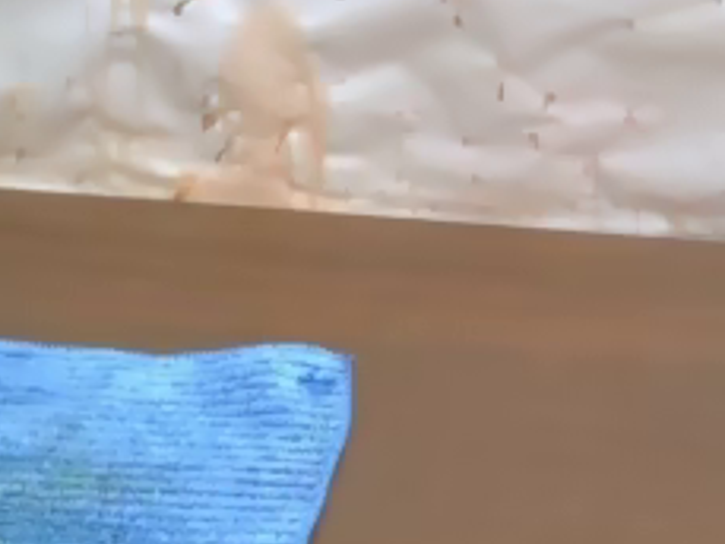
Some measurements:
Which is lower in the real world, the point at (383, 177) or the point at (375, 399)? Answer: the point at (375, 399)
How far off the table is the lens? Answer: approx. 9.8 inches
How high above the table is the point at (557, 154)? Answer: approx. 1.7 inches
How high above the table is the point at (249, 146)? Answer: approx. 1.3 inches
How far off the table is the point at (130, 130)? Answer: approx. 1.5 inches
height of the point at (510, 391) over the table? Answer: approx. 0.0 inches
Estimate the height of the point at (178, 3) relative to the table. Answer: approx. 4.4 inches
